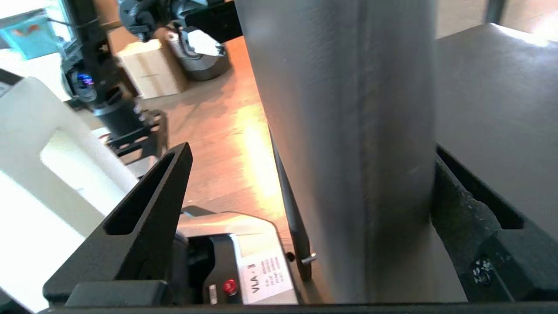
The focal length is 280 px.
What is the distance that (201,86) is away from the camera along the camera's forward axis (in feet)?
6.390

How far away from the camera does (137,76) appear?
6.070ft

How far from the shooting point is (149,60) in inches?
69.87

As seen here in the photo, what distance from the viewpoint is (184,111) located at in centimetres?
173.4

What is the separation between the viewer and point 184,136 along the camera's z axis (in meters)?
1.538

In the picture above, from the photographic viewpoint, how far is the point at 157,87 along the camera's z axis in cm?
189.6

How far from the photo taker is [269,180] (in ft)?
3.605

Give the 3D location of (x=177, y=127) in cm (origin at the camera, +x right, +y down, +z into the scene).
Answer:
(-60.7, -18.6, 163.0)

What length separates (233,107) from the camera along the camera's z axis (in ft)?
5.229

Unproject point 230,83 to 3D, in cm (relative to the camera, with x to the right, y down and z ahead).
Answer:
(-33.0, -49.5, 183.8)

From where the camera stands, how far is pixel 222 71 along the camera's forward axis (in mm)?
2001
